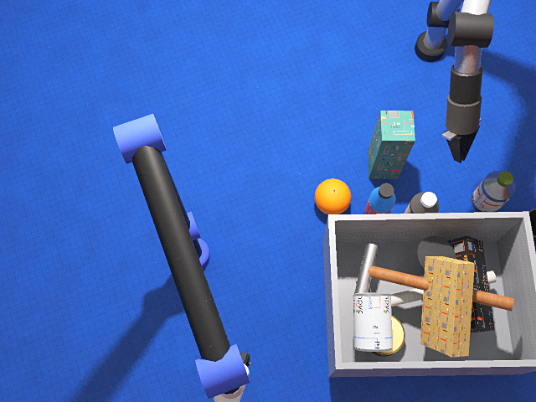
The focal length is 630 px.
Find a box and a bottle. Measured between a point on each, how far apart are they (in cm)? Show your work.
Box: pixel (447, 306), depth ≈ 119.2 cm
Bottle: pixel (381, 200), depth ≈ 130.1 cm
Difference across the image ≈ 22.7 cm
Depth difference = 130.1 - 119.2 = 10.9 cm
Distance = sqrt(difference across the image^2 + depth difference^2) = sqrt(22.7^2 + 10.9^2) = 25.2 cm
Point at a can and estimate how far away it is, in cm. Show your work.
Position in the image: (373, 322)
Edges: (373, 293), (373, 351)
Size in pixels = 351 - 293 = 58 px
True size ≈ 10.9 cm
Depth = focal length * true size / size in pixels = 630 * 10.9 / 58 = 118.4 cm
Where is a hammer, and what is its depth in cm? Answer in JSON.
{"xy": [414, 280], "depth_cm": 125.5}
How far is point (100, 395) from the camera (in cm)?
130.6
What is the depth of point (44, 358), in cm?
133.5
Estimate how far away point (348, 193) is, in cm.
138.9
